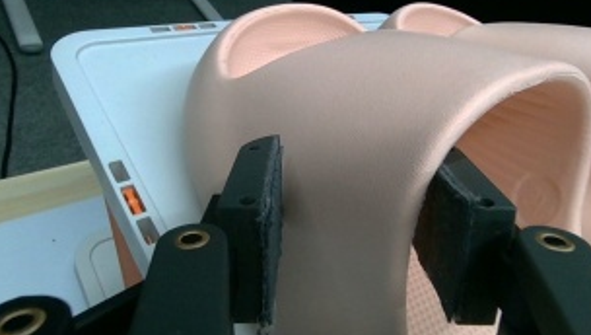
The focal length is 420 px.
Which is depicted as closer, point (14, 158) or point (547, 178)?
point (547, 178)

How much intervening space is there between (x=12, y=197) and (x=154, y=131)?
0.24 metres

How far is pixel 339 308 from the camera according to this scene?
85 millimetres

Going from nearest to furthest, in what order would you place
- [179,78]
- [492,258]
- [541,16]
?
1. [492,258]
2. [179,78]
3. [541,16]

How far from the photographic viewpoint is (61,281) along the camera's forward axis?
11.30 inches

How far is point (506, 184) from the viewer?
0.14 m

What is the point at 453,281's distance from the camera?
0.239 ft

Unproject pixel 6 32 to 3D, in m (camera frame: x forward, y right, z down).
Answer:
(1.468, -1.005, -0.472)

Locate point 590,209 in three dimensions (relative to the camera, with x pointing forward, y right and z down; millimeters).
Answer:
(158, 113, 16)

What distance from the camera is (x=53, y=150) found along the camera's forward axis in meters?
1.20

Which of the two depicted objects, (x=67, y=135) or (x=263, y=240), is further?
(x=67, y=135)

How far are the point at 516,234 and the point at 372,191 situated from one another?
26 mm

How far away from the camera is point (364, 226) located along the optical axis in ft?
0.27

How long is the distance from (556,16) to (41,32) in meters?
1.67

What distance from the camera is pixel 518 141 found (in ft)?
0.45

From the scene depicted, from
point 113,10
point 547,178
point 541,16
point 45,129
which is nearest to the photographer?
point 547,178

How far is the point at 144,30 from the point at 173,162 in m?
0.09

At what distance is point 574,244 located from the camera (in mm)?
66

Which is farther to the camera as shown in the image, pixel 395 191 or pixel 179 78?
pixel 179 78

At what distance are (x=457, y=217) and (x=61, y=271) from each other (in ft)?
0.96

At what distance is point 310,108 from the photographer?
0.10m

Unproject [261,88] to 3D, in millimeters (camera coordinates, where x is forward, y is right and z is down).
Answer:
(114, -9, -21)

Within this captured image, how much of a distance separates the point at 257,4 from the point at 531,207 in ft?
7.36
